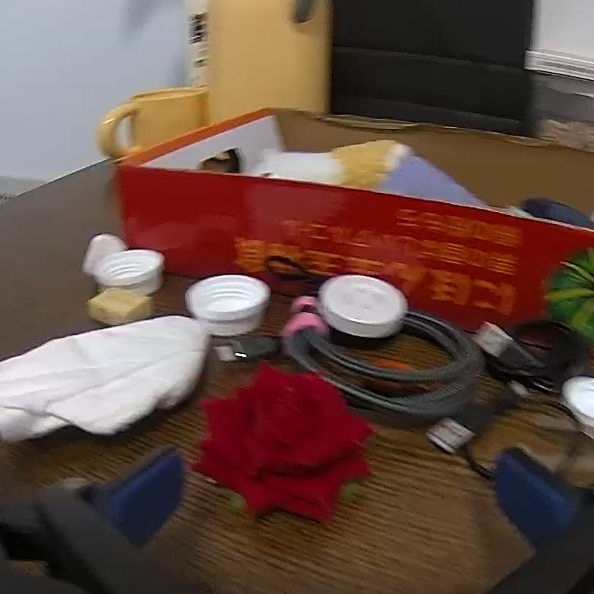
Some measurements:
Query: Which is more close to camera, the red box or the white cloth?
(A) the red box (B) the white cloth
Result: B
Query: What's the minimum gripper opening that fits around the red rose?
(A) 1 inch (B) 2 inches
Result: B
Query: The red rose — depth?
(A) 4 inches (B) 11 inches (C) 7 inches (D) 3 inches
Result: C
